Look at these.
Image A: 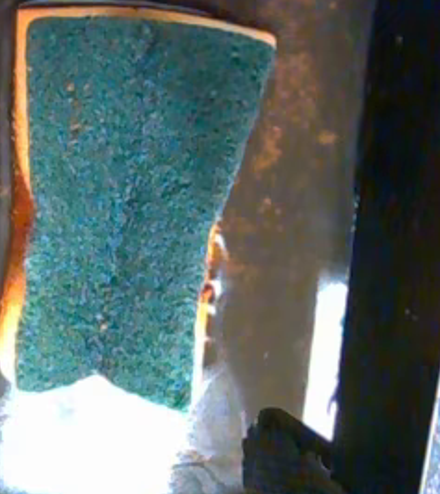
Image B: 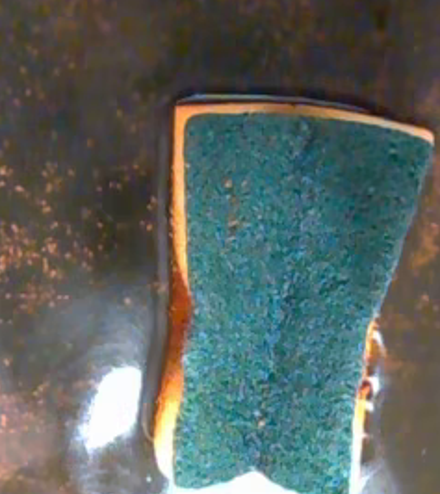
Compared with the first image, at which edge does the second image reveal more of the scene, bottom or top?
top
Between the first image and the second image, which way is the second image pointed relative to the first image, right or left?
left
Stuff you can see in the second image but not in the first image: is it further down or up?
up
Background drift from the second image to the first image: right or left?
left
